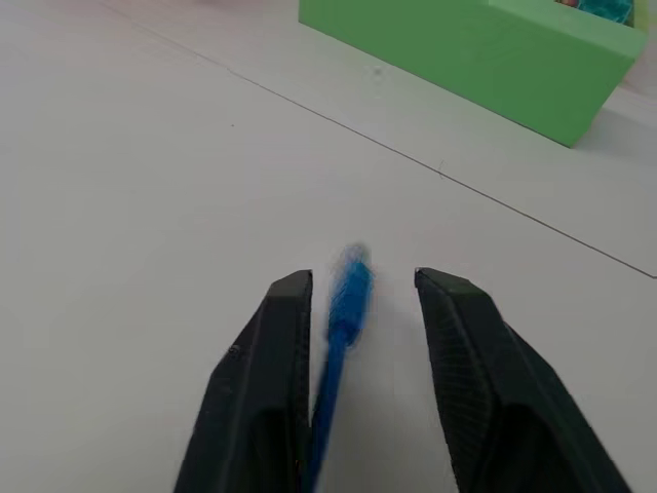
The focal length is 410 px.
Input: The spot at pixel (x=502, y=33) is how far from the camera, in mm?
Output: 205 millimeters
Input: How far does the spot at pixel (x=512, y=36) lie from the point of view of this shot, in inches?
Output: 8.0 inches
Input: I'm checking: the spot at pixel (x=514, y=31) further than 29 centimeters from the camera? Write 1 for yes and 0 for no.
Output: 0
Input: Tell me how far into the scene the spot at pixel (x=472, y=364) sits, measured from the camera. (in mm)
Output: 64 millimeters
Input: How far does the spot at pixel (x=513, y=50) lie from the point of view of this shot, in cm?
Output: 20.7 centimeters
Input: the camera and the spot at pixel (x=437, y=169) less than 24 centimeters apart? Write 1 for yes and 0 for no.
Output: 1
